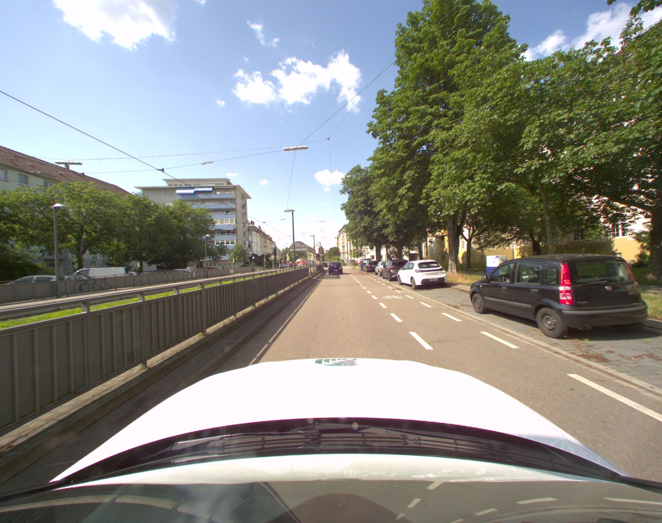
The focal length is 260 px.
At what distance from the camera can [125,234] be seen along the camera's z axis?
30.0 metres

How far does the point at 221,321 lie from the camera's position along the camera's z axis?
5.33 metres

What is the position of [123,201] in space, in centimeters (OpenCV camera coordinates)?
(-2560, -730, 3206)

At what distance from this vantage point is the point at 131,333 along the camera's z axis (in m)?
2.99

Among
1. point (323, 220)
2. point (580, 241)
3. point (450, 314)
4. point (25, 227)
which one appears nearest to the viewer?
point (450, 314)

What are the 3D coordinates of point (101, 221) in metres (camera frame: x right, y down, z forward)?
(-22.36, -3.87, 25.33)

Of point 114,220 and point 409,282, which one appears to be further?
point 114,220

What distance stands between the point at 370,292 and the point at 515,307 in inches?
287

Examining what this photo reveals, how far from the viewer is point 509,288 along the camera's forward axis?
5810mm

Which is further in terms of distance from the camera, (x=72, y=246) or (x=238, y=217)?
(x=238, y=217)

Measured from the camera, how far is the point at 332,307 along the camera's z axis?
8.54 m

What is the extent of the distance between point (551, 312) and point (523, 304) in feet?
2.12

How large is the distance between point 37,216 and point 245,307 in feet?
101

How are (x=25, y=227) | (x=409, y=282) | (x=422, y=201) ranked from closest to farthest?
(x=409, y=282), (x=422, y=201), (x=25, y=227)

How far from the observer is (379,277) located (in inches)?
908

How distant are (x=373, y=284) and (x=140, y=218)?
3272 cm

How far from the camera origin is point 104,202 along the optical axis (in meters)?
25.5

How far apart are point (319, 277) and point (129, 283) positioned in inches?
597

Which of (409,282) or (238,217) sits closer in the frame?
(409,282)

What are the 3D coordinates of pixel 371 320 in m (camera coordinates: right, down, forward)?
(1.06, 1.51, 6.74)

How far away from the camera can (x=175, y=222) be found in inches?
1537

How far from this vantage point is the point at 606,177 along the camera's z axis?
32.8 feet

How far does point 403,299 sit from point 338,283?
26.9 feet
